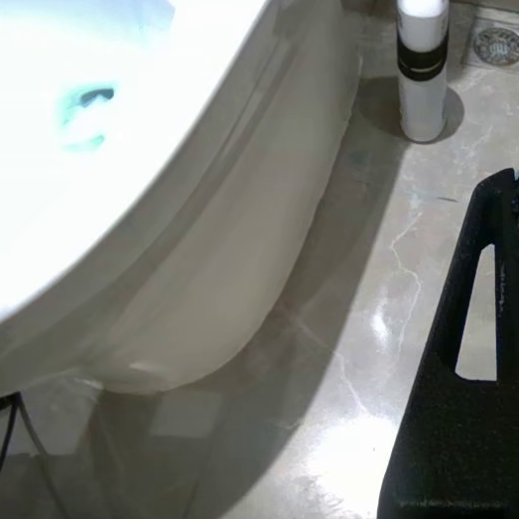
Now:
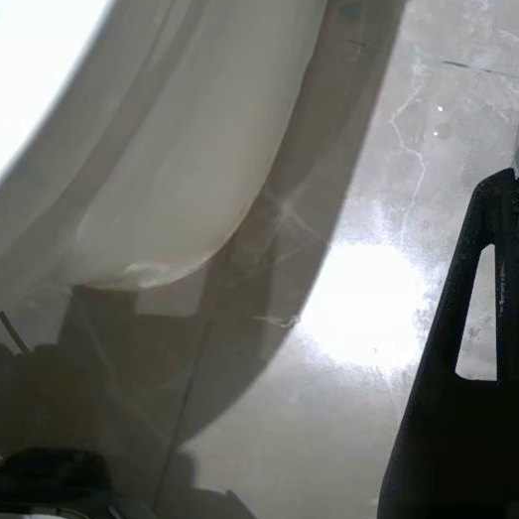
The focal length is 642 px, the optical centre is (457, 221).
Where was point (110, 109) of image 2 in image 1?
[188, 192]
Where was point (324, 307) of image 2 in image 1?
[327, 409]
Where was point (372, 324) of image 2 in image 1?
[371, 426]
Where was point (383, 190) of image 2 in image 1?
[383, 304]
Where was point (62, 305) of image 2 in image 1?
[85, 412]
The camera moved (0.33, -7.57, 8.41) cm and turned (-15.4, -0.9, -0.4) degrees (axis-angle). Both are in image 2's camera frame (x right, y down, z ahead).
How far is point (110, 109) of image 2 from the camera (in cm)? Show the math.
Same point in image 1: (188, 192)
Lens distortion: small
Corrected for the turn = (188, 192) rotated by (15.4, 0.9, 0.4) degrees = (187, 11)
Disparity in y = 11 - 109 = -98 px
Pixels from centre = 11 - 221 = -210 px
Depth = (focal length · move down - pixels from centre · move ahead) / disparity = (642 · (-7.57) - (-210) · 8.41) / (-98) = (-4859.94 - (-1766.1)) / (-98) = -3093.84 / (-98) = 31.6 cm
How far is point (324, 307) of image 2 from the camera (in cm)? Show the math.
Same point in image 1: (327, 409)
Lens distortion: small
Corrected for the turn = (327, 409) rotated by (15.4, 0.9, 0.4) degrees = (342, 230)
Disparity in y = 230 - 307 = -77 px
Pixels from centre = 230 - 221 = 9 px
Depth = (focal length · move down - pixels from centre · move ahead) / disparity = (642 · (-7.57) - 9 · 8.41) / (-77) = (-4859.94 - 75.69) / (-77) = -4935.63 / (-77) = 64.1 cm
